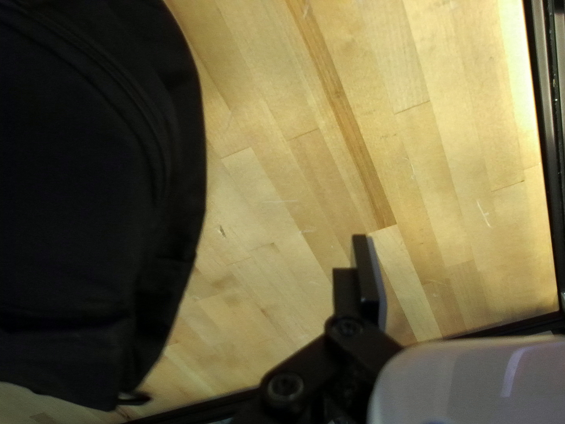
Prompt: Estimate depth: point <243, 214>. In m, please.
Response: 0.37 m

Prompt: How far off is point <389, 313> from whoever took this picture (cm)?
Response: 44 cm

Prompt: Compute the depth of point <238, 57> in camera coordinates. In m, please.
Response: 0.29 m

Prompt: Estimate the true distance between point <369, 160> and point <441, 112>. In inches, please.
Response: 3 in

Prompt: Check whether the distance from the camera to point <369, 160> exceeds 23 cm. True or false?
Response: true

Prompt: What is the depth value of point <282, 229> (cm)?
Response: 38 cm

